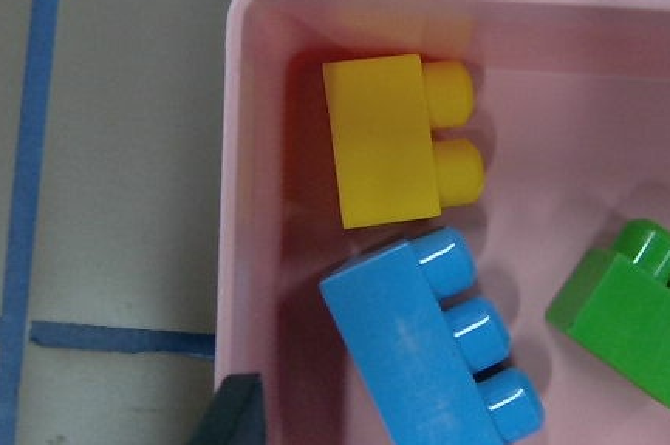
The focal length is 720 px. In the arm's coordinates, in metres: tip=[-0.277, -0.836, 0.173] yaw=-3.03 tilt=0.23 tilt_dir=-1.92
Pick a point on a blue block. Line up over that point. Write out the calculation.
Blue block: at (417, 349)
Spot straight below the gripper: (438, 306)
Gap right in the picture ≈ -0.008 m
Gap up in the picture ≈ -0.016 m
Picture right, in the arm's axes = (cos(yaw), sin(yaw)) = (cos(-3.03), sin(-3.03)) = (-0.994, -0.111)
Picture up, in the arm's axes = (-sin(yaw), cos(yaw)) = (0.111, -0.994)
Move = gap right × picture right + gap up × picture up = -0.008 × (-0.994, -0.111) + (-0.016) × (0.111, -0.994) = (0.006, 0.017) m
Target = tip + move = (-0.277, -0.836) + (0.006, 0.017) = (-0.271, -0.819) m
Distance to move = √(0.006² + 0.017²) = 0.018 m
Lined up before moving (within 0.02 m)? 0.018 < 0.02, so yes
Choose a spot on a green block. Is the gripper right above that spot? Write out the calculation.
Green block: at (653, 322)
Spot straight below the gripper: (438, 306)
Gap right in the picture ≈ 0.085 m
Gap up in the picture ≈ -0.010 m
Picture right, in the arm's axes = (cos(yaw), sin(yaw)) = (cos(-3.03), sin(-3.03)) = (-0.994, -0.111)
Picture up, in the arm's axes = (-sin(yaw), cos(yaw)) = (0.111, -0.994)
Move = gap right × picture right + gap up × picture up = 0.085 × (-0.994, -0.111) + (-0.010) × (0.111, -0.994) = (-0.086, 0.001) m
Target = tip + move = (-0.277, -0.836) + (-0.086, 0.001) = (-0.363, -0.835) m
Distance to move = √((-0.086)² + 0.001²) = 0.086 m
Lined up (within 0.02 m)? 0.086 ≥ 0.02, so no
